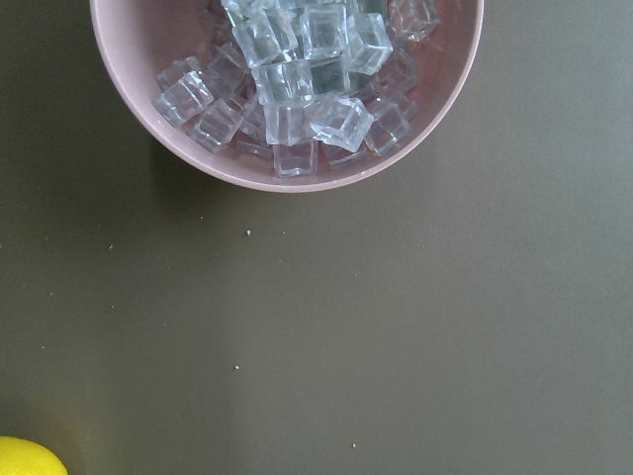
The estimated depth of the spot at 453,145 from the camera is 334 mm.
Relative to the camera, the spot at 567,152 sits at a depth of 338 mm.
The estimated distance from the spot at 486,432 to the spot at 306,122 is 268 mm.
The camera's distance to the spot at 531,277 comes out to 342 mm.
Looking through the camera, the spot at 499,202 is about 338 mm away.
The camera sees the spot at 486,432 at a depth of 347 mm.
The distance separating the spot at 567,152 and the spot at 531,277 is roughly 96 mm.
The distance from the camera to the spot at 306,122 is 256 mm.
